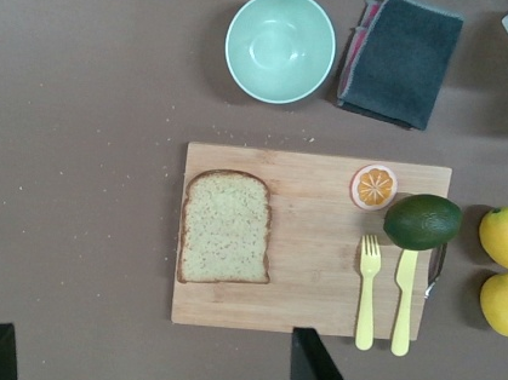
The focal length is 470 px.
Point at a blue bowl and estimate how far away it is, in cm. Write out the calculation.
Location: (280, 41)
Endpoints: (226, 47), (335, 47)
Span in pixels = 335 - 226 = 109 px
Actual span ≈ 11.8 cm
Depth = focal length * actual span / span in pixels = 470 * 11.8 / 109 = 50.9 cm
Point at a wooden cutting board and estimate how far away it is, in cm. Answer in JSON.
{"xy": [313, 289], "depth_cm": 60.0}
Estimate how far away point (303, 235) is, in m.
0.586
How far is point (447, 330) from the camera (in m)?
0.629
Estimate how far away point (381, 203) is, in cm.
57.5
